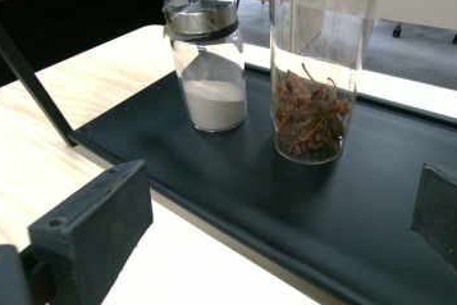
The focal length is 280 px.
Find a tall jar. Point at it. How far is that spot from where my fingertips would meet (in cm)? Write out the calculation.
Where the fingertips would meet: at (276, 167), depth ≈ 11.2 cm
Tall jar: at (321, 26), depth ≈ 15.4 cm
Forward = object depth − fingertip depth = 15.4 − 11.2 = 4.2 cm
Right of the fingertips ≈ 2.9 cm
Down from the fingertips ≈ -7.6 cm
Straight-line distance = √(forward² + right² + down²) = √(4.2² + 2.9² + (-7.6)²) = 9.2 cm
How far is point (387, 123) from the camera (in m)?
0.264
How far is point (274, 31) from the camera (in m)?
0.175
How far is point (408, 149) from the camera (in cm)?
24.0
